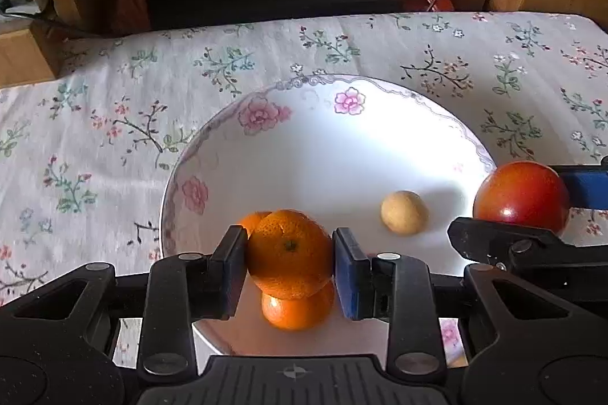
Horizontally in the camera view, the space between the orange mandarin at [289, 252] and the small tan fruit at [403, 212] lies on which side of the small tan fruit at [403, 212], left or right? Left.
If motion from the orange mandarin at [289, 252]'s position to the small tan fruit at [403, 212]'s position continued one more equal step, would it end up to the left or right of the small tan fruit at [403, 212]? Right.
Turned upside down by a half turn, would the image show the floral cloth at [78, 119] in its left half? No.
